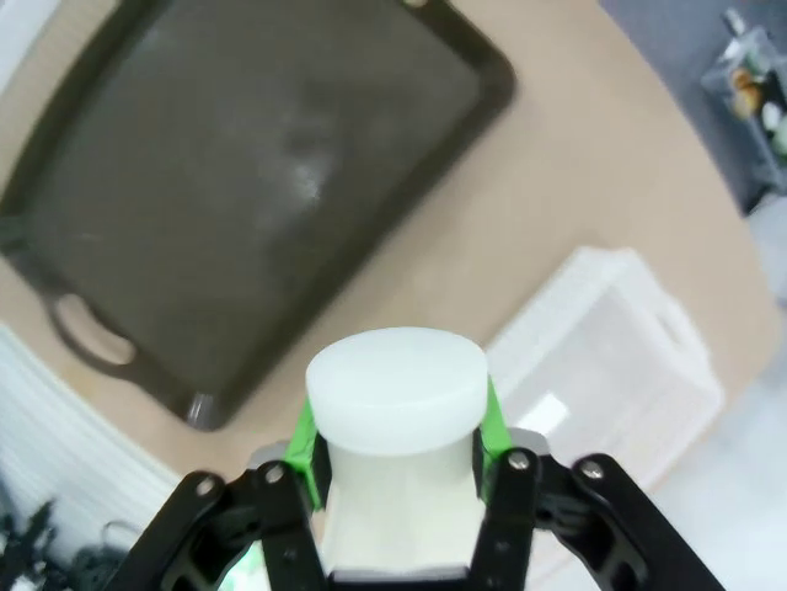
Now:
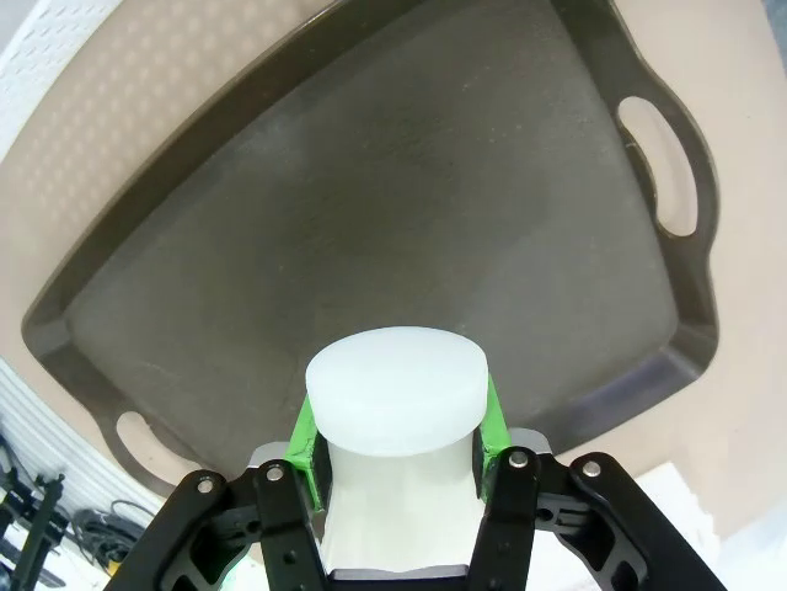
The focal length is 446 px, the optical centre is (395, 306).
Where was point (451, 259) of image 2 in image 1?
[268, 75]
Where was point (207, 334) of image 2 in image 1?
[117, 192]
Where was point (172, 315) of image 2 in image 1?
[94, 185]
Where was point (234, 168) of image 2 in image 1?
[128, 63]
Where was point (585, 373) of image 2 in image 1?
[418, 147]
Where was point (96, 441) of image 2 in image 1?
[46, 363]
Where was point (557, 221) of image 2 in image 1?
[334, 29]
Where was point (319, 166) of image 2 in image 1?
[175, 45]
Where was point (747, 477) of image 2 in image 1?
[708, 287]
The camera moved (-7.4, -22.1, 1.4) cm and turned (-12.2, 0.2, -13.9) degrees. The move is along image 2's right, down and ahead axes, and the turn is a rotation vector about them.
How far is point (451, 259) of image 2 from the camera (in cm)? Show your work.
Same point in image 1: (268, 75)
Lens distortion: too large to triangulate
Depth by eye ~ 23.2 cm
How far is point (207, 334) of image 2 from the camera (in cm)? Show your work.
Same point in image 1: (117, 192)
Lens distortion: too large to triangulate
Depth by eye ~ 25.6 cm
